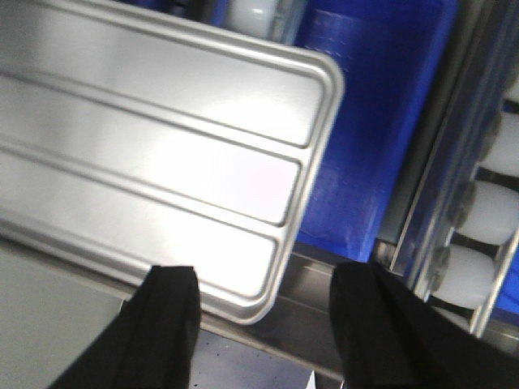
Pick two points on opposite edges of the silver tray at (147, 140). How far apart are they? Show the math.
Physical size ~ 13.1 cm
Edge pixels: (113, 277), (178, 19)
Size in the image = sqrt((178 - 113)**2 + (277 - 19)**2) = 266 px
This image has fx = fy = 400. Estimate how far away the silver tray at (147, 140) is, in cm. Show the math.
Depth = focal length * physical size / size in the image = 400 * 13.1 / 266 = 19.7 cm
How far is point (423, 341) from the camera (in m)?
0.071
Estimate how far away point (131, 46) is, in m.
0.196
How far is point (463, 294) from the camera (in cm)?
20.4
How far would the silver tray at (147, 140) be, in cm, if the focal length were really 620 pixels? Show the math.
Depth = focal length * physical size / size in the image = 620 * 13.1 / 266 = 30.5 cm
